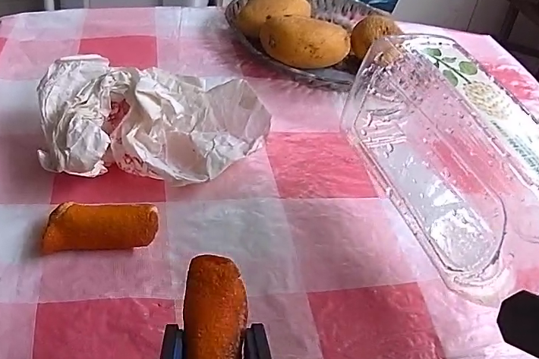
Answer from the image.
Query: Taking the paper wad as the fixed target, in which direction, right or left, must the fruit bowl at (x=324, y=74) travel within the frame?
Result: left
Query: is a 0.04 m opening between the fingers too small for the short peel? Return a boolean.
Result: false
Query: Across the image, toward the short peel, which way does the fruit bowl at (x=324, y=74) need to go? Left or right?
Result: left
Query: The short peel stays put while the fruit bowl at (x=324, y=74) is moved to it. Is that move closer to the camera or farther from the camera?
Result: closer
